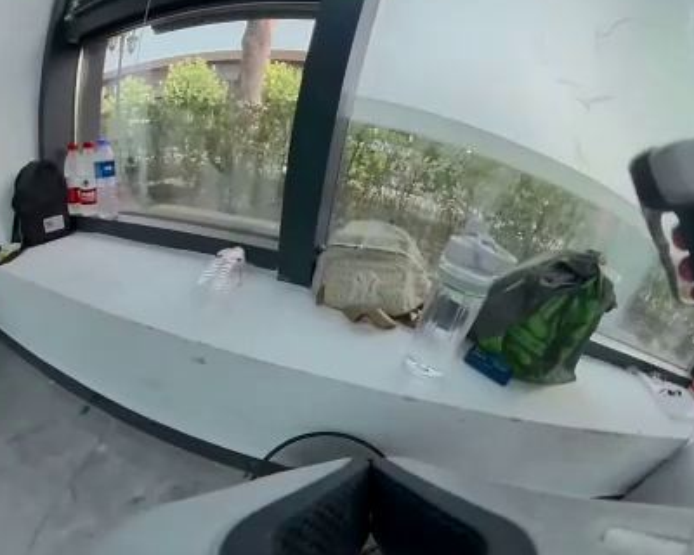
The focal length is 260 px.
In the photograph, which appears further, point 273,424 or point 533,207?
point 533,207

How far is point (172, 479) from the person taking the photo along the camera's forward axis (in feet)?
1.52

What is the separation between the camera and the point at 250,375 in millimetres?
374

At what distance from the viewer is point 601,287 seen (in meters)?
0.37

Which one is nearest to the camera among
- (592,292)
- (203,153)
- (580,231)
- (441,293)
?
(441,293)

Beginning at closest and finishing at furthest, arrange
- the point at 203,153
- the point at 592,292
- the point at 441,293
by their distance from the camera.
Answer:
the point at 441,293 → the point at 592,292 → the point at 203,153

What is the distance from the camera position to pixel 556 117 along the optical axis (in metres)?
0.46

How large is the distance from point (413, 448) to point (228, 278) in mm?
470

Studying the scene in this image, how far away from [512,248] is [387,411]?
49.9 cm

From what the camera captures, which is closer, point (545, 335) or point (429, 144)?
point (545, 335)

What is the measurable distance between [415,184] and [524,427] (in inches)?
21.13

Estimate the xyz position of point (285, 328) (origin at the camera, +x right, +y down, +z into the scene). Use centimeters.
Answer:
(-10.6, 8.5, 43.8)

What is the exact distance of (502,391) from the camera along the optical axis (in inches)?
15.14

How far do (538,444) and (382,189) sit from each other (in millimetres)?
620

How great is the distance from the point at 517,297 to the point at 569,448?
0.33 m

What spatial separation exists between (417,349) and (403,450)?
0.648 feet

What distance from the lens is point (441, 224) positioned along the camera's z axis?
59.7 centimetres

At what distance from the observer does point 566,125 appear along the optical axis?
0.46 metres

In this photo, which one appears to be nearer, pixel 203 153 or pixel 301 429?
pixel 301 429

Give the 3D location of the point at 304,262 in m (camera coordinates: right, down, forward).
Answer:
(-0.090, -0.032, 0.561)

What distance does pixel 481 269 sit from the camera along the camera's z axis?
0.30 meters

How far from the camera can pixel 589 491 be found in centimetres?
38.4

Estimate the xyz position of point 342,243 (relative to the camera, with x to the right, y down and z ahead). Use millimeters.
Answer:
(-9, -68, 530)
